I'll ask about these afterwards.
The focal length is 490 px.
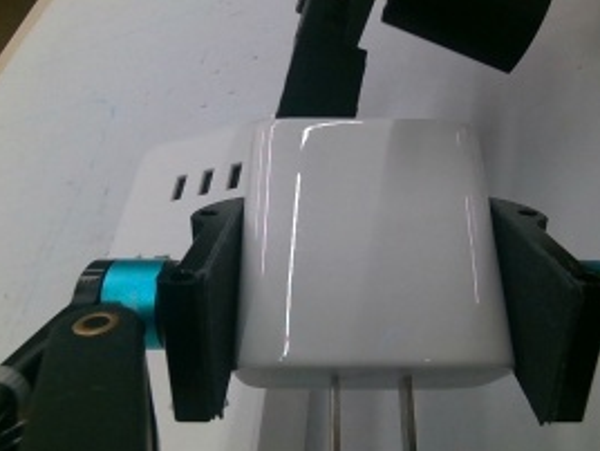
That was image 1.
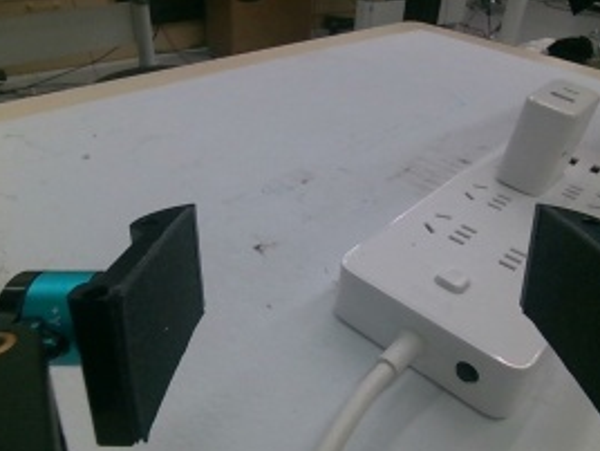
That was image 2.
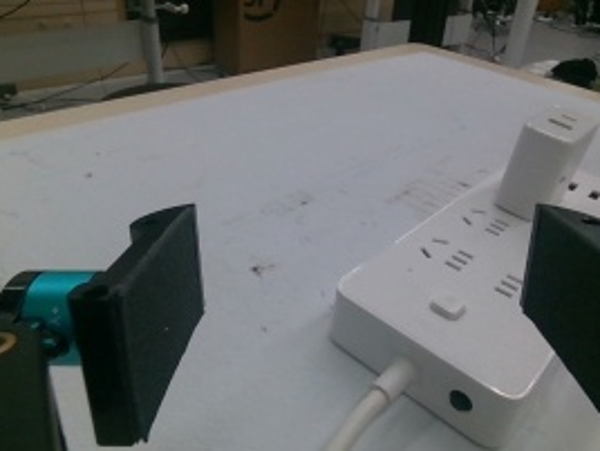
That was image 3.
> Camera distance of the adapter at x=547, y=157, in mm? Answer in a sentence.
The distance between the lens and the adapter at x=547, y=157 is 250 millimeters.
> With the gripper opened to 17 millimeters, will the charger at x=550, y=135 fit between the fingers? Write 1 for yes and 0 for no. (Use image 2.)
0
